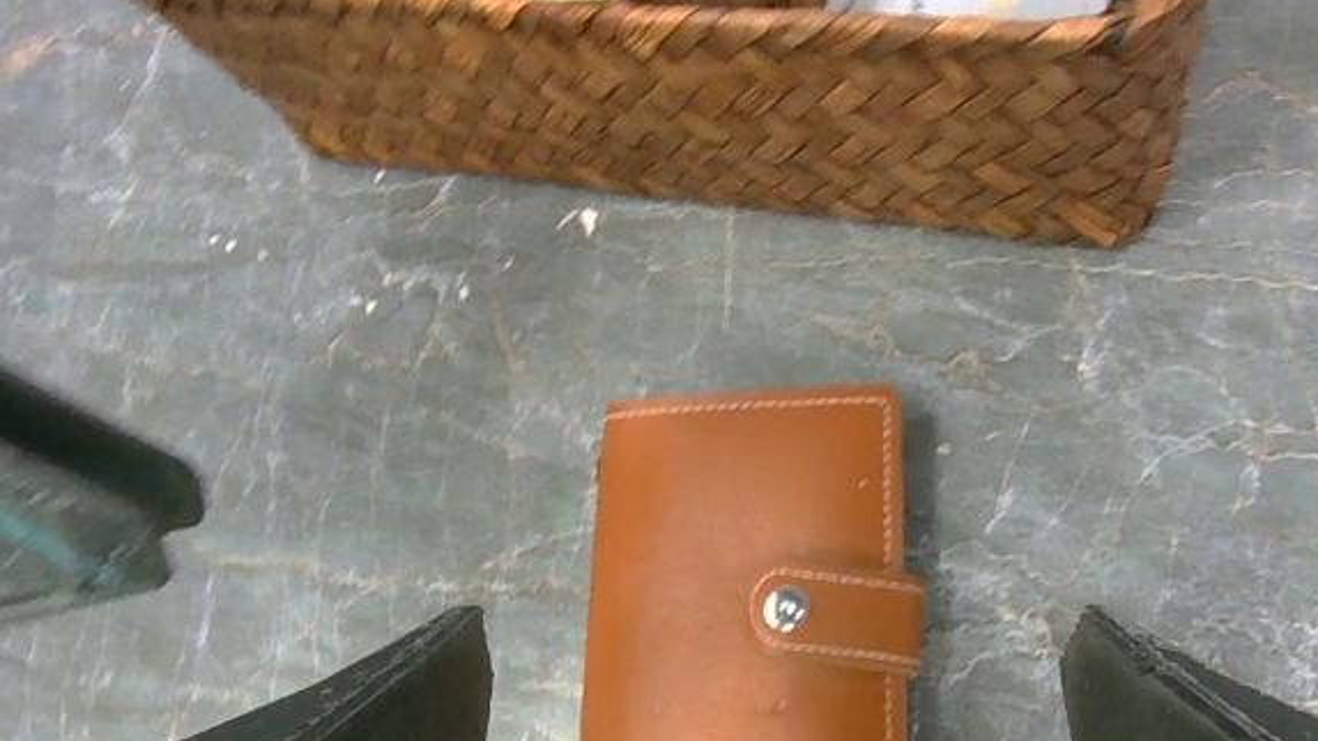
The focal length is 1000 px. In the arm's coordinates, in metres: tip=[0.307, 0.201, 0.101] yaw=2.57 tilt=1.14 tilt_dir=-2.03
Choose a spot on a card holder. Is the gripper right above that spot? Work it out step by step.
Card holder: pixel (753, 592)
Going straight down, the gripper lands at: (857, 664)
Offset right in the image ≈ -0.024 m
Offset up in the image ≈ 0.017 m
Image right, in the arm's axes = (cos(yaw), sin(yaw)) = (cos(2.57), sin(2.57)) = (-0.841, 0.541)
Image up, in the arm's axes = (-sin(yaw), cos(yaw)) = (-0.541, -0.841)
Move = offset right × image right + offset up × image up = -0.024 × (-0.841, 0.541) + 0.017 × (-0.541, -0.841) = (0.011, -0.027) m
Target = tip + move = (0.307, 0.201) + (0.011, -0.027) = (0.318, 0.174) m
Distance to move = √(0.011² + (-0.027)²) = 0.029 m
Lined up (within 0.02 m)? 0.029 ≥ 0.02, so no
